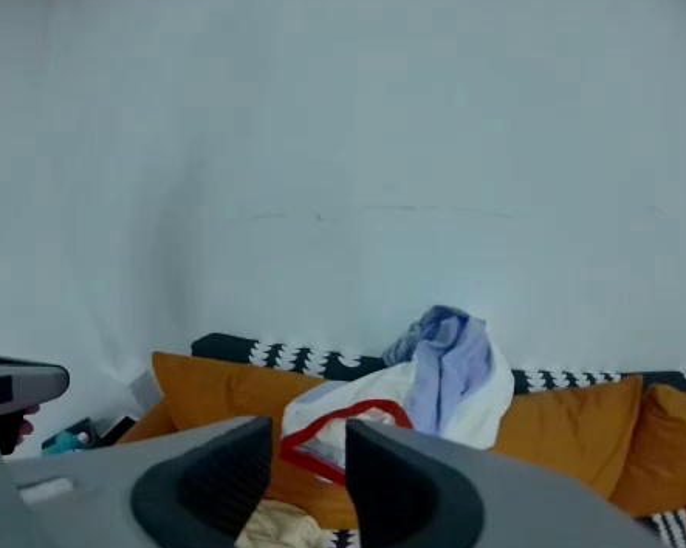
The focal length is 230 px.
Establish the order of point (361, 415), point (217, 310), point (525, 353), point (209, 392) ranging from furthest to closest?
point (217, 310)
point (525, 353)
point (209, 392)
point (361, 415)

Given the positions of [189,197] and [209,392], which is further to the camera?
[189,197]

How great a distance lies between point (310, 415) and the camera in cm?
28.4

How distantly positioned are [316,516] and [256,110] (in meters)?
0.738

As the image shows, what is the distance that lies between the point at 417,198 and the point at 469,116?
15.2 centimetres

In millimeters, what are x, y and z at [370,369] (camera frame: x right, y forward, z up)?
(57, 432, -183)

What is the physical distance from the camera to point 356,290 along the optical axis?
0.429m

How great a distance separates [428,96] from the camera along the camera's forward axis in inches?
12.22

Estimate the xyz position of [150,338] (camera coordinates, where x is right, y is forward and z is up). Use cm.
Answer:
(-65.8, 62.5, -20.9)

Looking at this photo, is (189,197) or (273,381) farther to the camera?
(189,197)

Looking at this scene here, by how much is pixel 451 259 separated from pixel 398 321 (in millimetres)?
145

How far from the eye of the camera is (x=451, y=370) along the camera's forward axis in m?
0.272

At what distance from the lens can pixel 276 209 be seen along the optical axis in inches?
16.16

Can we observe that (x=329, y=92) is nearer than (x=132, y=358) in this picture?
Yes

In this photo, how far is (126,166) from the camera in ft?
1.412

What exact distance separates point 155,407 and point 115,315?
0.508 meters

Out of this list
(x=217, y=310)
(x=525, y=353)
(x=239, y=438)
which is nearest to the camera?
(x=239, y=438)

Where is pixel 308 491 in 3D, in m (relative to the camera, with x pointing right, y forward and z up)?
(-0.046, 0.288, -0.357)

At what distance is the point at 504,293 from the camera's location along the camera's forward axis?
37.4cm

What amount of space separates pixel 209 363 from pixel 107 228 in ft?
1.876

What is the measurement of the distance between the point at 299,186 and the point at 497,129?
12.89 inches

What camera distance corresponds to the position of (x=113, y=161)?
43.2 centimetres

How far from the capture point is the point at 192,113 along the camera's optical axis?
0.372 metres
